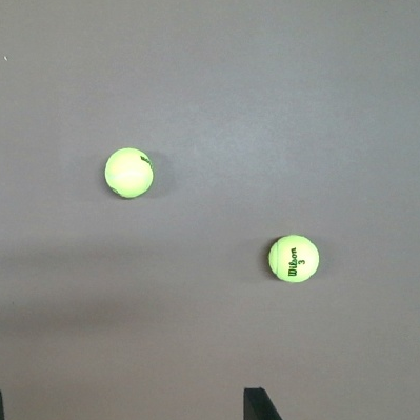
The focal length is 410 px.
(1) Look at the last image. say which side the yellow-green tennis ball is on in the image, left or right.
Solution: left
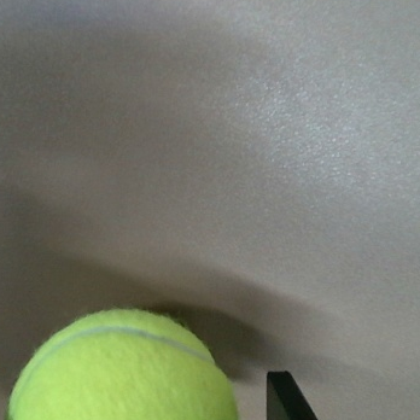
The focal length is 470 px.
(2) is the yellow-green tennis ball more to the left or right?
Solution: left
